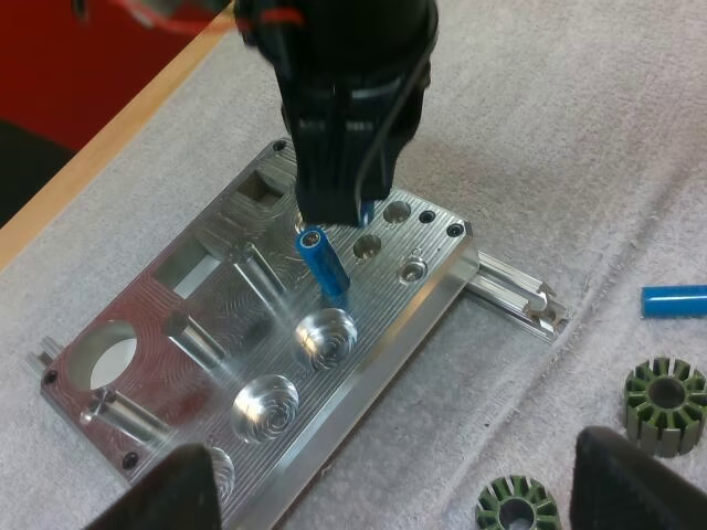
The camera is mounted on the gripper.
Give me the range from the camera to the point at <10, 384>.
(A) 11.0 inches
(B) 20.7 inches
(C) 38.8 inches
(B)
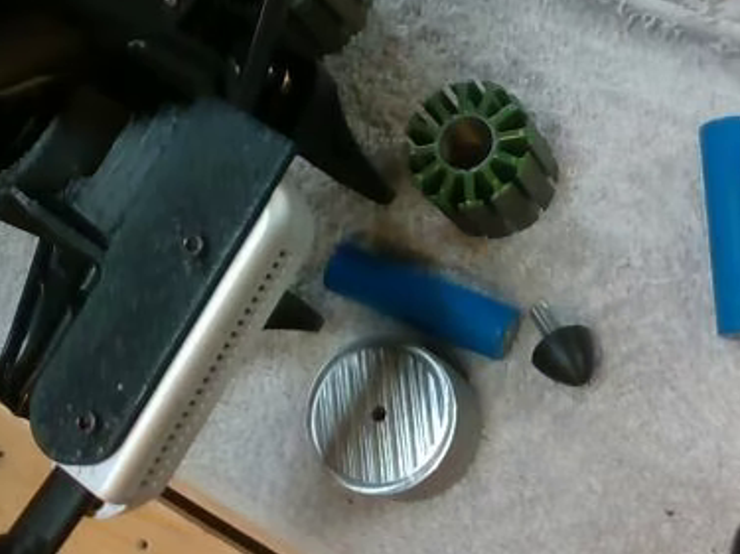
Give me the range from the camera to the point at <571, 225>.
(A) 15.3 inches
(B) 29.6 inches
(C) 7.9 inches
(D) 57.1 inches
(A)
